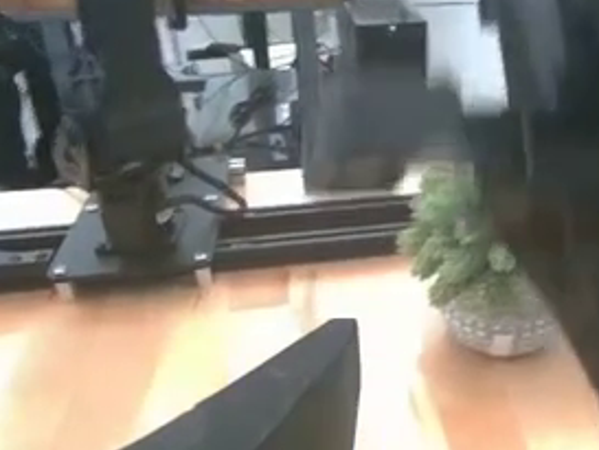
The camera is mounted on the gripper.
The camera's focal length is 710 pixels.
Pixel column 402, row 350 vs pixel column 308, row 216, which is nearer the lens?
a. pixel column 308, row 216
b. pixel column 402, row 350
b
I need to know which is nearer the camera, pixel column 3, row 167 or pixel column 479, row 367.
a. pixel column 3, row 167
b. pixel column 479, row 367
b
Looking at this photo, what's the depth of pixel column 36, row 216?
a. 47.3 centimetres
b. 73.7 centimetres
b
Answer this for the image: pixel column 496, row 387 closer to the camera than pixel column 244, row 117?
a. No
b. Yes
b
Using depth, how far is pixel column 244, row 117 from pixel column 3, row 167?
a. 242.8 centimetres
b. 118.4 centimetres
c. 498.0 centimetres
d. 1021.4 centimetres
b
